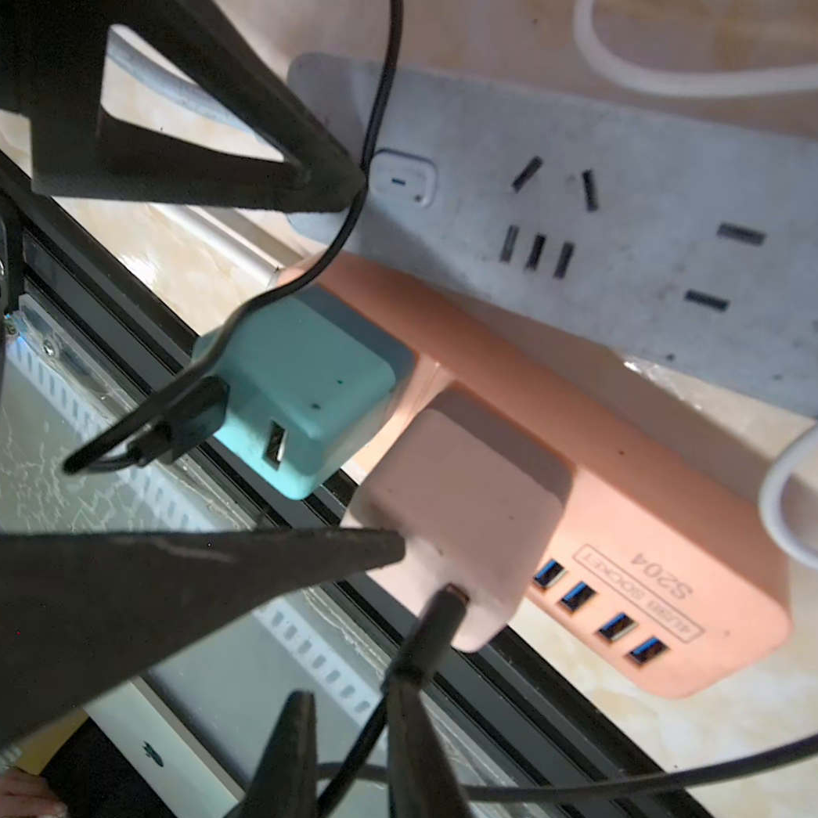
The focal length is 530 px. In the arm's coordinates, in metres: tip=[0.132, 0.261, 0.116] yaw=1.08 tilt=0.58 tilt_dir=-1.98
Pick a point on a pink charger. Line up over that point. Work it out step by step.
Pink charger: at (467, 488)
Spot straight below the gripper: (394, 659)
Gap right in the picture: about 0.000 m
Gap up in the picture: about 0.021 m
Picture right, in the arm's axes = (cos(yaw), sin(yaw)) = (cos(1.08), sin(1.08)) = (0.471, 0.882)
Picture up, in the arm's axes = (-sin(yaw), cos(yaw)) = (-0.882, 0.471)
Move = gap right * picture right + gap up * picture up = 0.000 * (0.471, 0.882) + 0.021 * (-0.882, 0.471) = (-0.019, 0.010) m
New position = tip + move = (0.132, 0.261) + (-0.019, 0.010) = (0.113, 0.271) m
Length of the move = sqrt((-0.019)^2 + 0.010^2) = 0.021 m
Lined up before the move (within 0.02 m)? 0.021 >= 0.02, so no
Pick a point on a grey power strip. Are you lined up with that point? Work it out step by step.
Grey power strip: at (751, 236)
Spot straight below the gripper: (394, 659)
Gap right in the picture: about 0.038 m
Gap up in the picture: about 0.071 m
Picture right, in the arm's axes = (cos(yaw), sin(yaw)) = (cos(1.08), sin(1.08)) = (0.471, 0.882)
Picture up, in the arm's axes = (-sin(yaw), cos(yaw)) = (-0.882, 0.471)
Move = gap right * picture right + gap up * picture up = 0.038 * (0.471, 0.882) + 0.071 * (-0.882, 0.471) = (-0.045, 0.067) m
New position = tip + move = (0.132, 0.261) + (-0.045, 0.067) = (0.087, 0.328) m
Length of the move = sqrt((-0.045)^2 + 0.067^2) = 0.081 m
Lined up (within 0.02 m)? 0.081 >= 0.02, so no
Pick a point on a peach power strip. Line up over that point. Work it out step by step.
Peach power strip: at (694, 571)
Spot straight below the gripper: (394, 659)
Gap right in the picture: about 0.049 m
Gap up in the picture: about -0.003 m
Picture right, in the arm's axes = (cos(yaw), sin(yaw)) = (cos(1.08), sin(1.08)) = (0.471, 0.882)
Picture up, in the arm's axes = (-sin(yaw), cos(yaw)) = (-0.882, 0.471)
Move = gap right * picture right + gap up * picture up = 0.049 * (0.471, 0.882) + (-0.003) * (-0.882, 0.471) = (0.026, 0.042) m
New position = tip + move = (0.132, 0.261) + (0.026, 0.042) = (0.158, 0.303) m
Length of the move = sqrt(0.026^2 + 0.042^2) = 0.049 m
Lined up before the move (within 0.02 m)? 0.049 >= 0.02, so no
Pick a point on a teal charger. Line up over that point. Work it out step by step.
Teal charger: at (311, 383)
Spot straight below the gripper: (394, 659)
Gap right in the picture: about -0.038 m
Gap up in the picture: about 0.037 m
Picture right, in the arm's axes = (cos(yaw), sin(yaw)) = (cos(1.08), sin(1.08)) = (0.471, 0.882)
Picture up, in the arm's axes = (-sin(yaw), cos(yaw)) = (-0.882, 0.471)
Move = gap right * picture right + gap up * picture up = -0.038 * (0.471, 0.882) + 0.037 * (-0.882, 0.471) = (-0.051, -0.016) m
New position = tip + move = (0.132, 0.261) + (-0.051, -0.016) = (0.081, 0.245) m
Length of the move = sqrt((-0.051)^2 + (-0.016)^2) = 0.053 m
Lined up before the move (within 0.02 m)? 0.053 >= 0.02, so no
